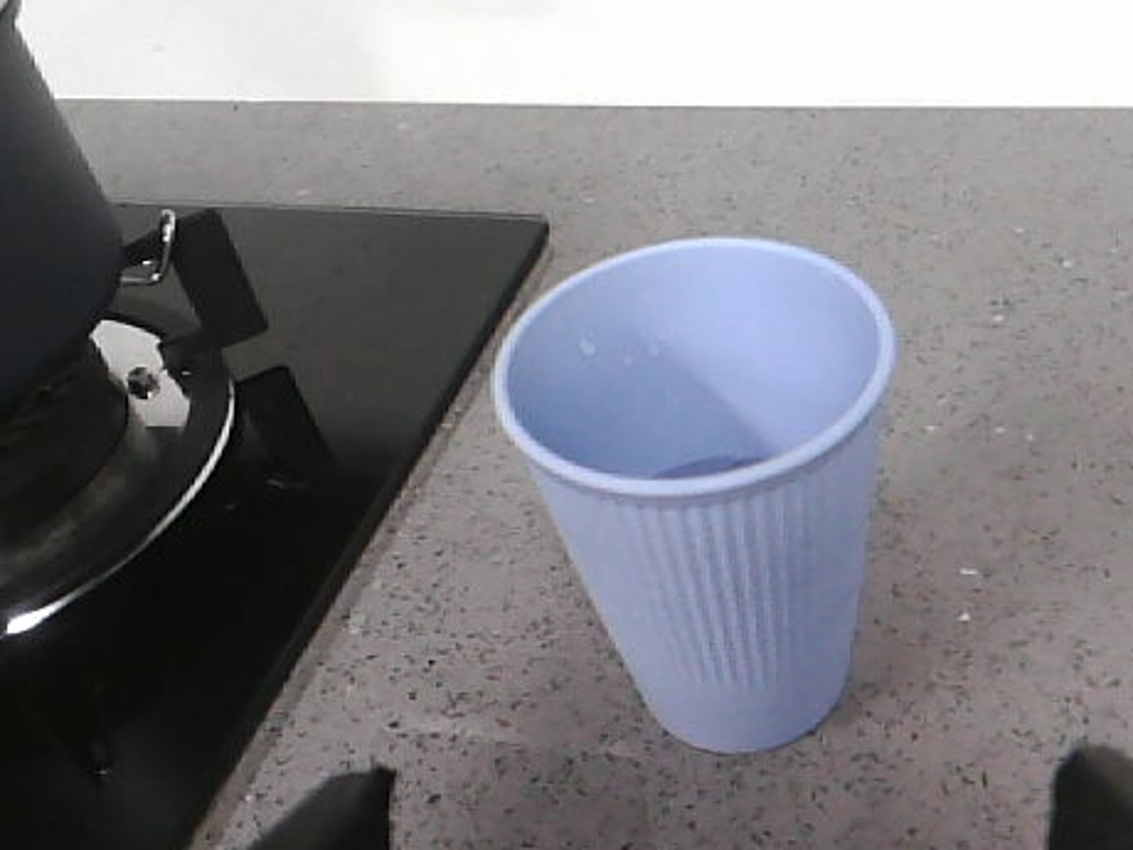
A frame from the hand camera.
- width check, the cup vs 5.3 centimeters: is it wider
- Yes
- Checking: how far is the cup from my camera right now? Answer in cm. Reply in plain English.
- The camera sees the cup at a depth of 28.5 centimeters.
- Check the length of the cup. Answer in cm. Reply in plain English.
- The real-world length of the cup comes to approximately 11.2 centimeters.
